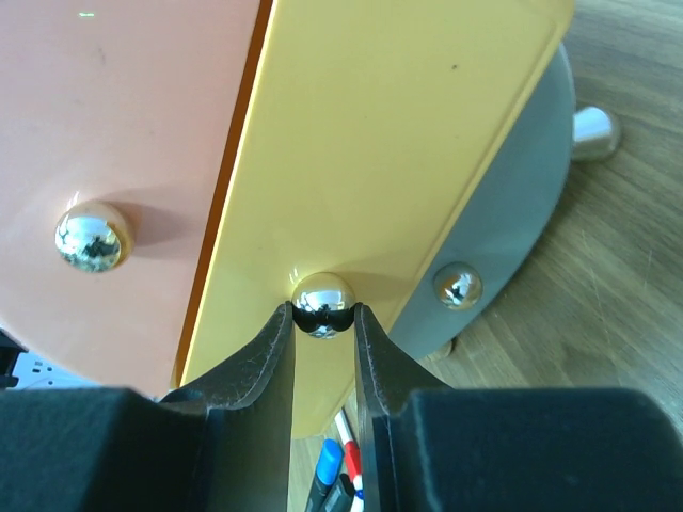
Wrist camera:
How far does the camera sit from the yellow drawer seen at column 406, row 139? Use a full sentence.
The yellow drawer seen at column 406, row 139 sits 115mm from the camera.
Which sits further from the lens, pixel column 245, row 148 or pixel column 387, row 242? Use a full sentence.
Of pixel column 387, row 242 and pixel column 245, row 148, the more remote from the camera is pixel column 387, row 242.
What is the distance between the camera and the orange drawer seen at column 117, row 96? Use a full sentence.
Measured from the camera, the orange drawer seen at column 117, row 96 is 119mm away.
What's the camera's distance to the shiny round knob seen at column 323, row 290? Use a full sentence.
The range from the camera to the shiny round knob seen at column 323, row 290 is 132mm.
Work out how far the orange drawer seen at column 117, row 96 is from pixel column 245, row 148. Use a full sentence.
A string stretched from the orange drawer seen at column 117, row 96 to pixel column 245, row 148 would measure 43mm.
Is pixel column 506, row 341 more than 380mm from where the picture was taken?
No
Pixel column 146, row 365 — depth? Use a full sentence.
Measured from the camera, pixel column 146, row 365 is 180mm away.
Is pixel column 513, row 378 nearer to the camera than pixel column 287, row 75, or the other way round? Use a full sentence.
Weighing pixel column 287, row 75 against pixel column 513, row 378 for camera distance, the nearer is pixel column 287, row 75.
